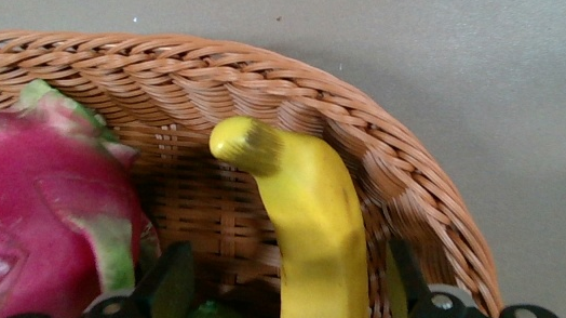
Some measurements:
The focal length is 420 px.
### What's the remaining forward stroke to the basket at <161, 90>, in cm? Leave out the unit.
3.3

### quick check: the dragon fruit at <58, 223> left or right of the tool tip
left

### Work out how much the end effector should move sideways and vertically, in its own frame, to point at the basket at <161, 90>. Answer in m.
left by 0.059, up by 0.062

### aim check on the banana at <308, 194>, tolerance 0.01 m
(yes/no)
No.

